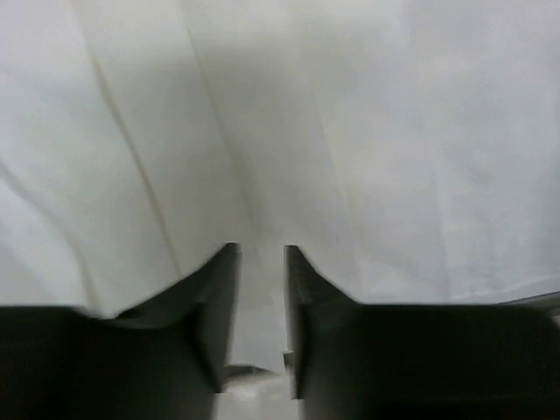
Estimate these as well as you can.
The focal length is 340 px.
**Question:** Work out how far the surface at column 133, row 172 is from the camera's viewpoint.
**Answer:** Close to 179 millimeters.

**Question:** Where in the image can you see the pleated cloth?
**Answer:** column 289, row 131

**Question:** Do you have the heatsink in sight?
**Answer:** no

